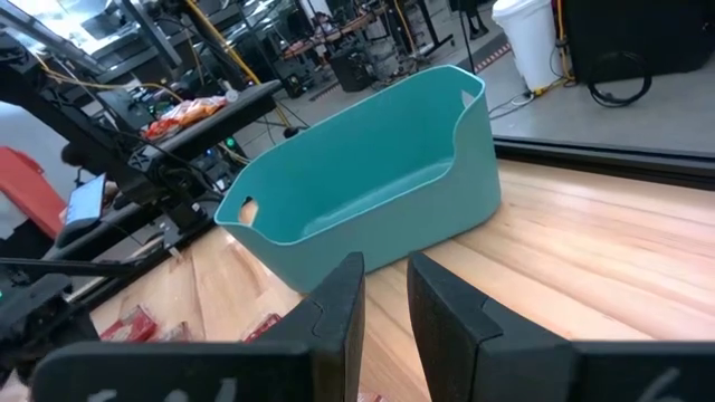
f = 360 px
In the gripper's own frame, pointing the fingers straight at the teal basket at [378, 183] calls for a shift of 0.8 inches to the right and 3.8 inches down.
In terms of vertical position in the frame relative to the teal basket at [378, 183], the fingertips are further down.
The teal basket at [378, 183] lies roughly 15.3 inches from the fingertips.
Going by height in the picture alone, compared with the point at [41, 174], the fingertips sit lower.
